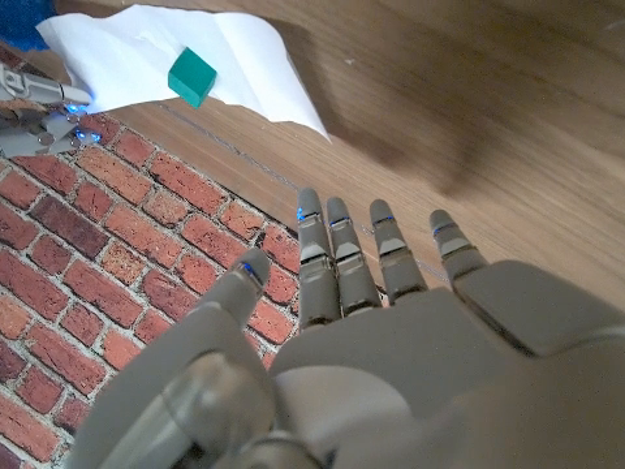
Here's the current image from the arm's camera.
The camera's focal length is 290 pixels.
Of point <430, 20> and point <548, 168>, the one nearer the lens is point <430, 20>.
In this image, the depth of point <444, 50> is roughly 11.9 cm.
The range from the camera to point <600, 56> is 9.2 cm.
